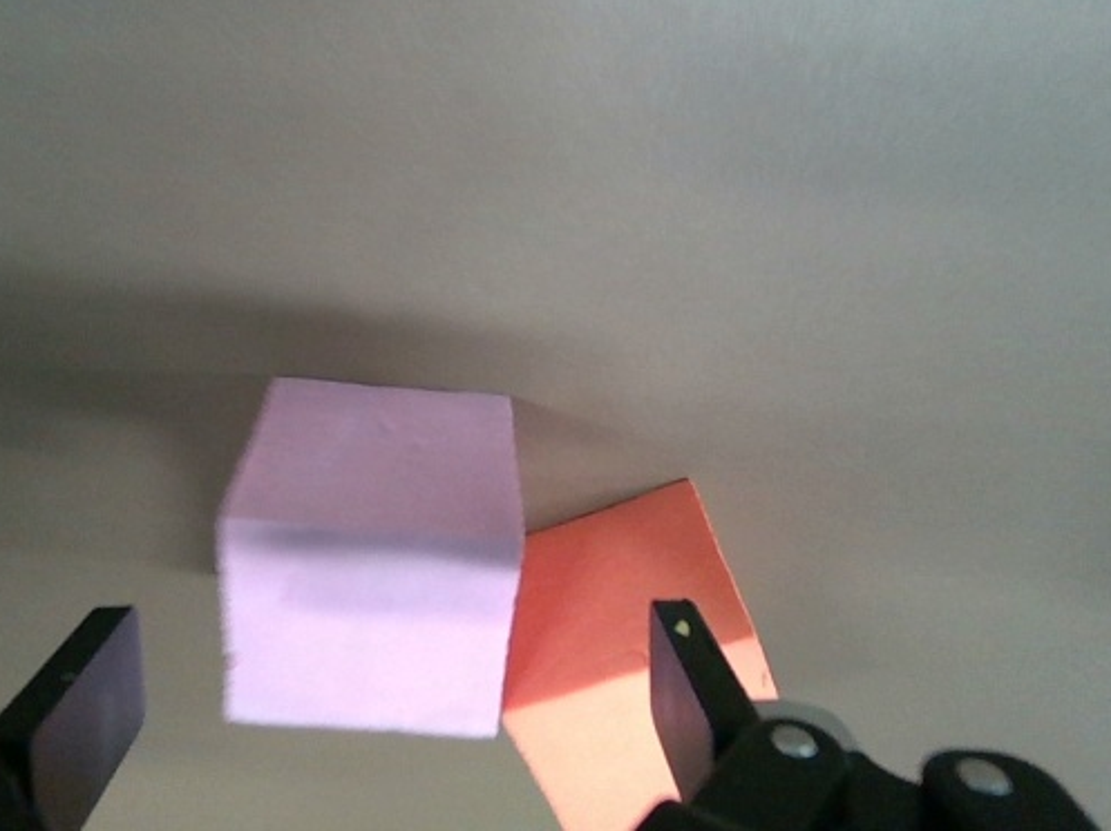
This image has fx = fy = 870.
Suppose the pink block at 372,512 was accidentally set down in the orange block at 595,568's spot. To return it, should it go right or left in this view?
Left
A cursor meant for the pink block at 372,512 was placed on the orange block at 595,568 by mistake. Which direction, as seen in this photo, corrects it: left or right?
Left
